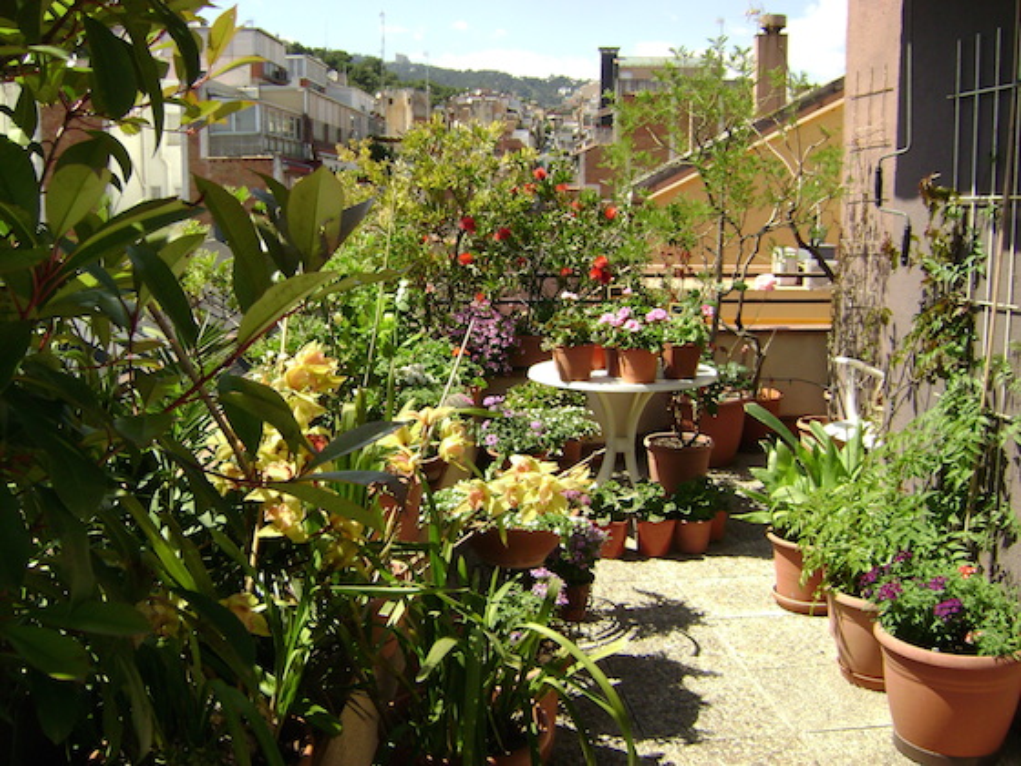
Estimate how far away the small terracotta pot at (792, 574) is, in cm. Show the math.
Endpoints: (767, 533), (826, 614)
Real size ~ 44.2 cm
Size in the image = sqrt((826 - 767)**2 + (614 - 533)**2) = 100 px
Focal length ~ 980 px
Depth = focal length * real size / size in the image = 980 * 44.2 / 100 = 433.2 cm
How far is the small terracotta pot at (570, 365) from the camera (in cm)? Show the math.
Endpoints: (552, 358), (593, 358)
Real size ~ 22.5 cm
Size in the image = 593 - 552 = 41 px
Depth = focal length * real size / size in the image = 980 * 22.5 / 41 = 537.8 cm
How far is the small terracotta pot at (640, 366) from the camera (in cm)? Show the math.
Endpoints: (618, 366), (657, 366)
Real size ~ 21.6 cm
Size in the image = 657 - 618 = 39 px
Depth = focal length * real size / size in the image = 980 * 21.6 / 39 = 542.8 cm
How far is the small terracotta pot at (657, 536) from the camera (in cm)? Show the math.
Endpoints: (635, 536), (673, 536)
Real size ~ 19.6 cm
Size in the image = 673 - 635 = 38 px
Depth = focal length * real size / size in the image = 980 * 19.6 / 38 = 505.5 cm
